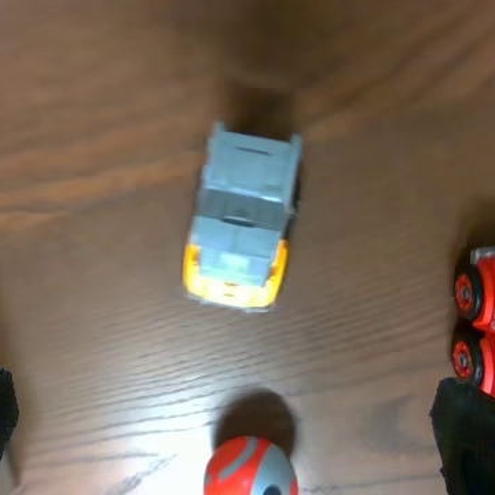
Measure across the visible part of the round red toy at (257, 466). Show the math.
Real size: about 5.0 cm
Edges: (208, 466), (290, 466)
Size in the image = 290 - 208 = 82 px
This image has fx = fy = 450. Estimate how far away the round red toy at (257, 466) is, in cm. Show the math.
Distance = focal length * real size / size in the image = 450 * 5.0 / 82 = 27.4 cm
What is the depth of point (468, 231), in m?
0.287
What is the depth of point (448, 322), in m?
0.291
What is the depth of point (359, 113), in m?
0.290
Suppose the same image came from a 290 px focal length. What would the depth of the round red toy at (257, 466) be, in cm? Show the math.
Distance = focal length * real size / size in the image = 290 * 5.0 / 82 = 17.7 cm
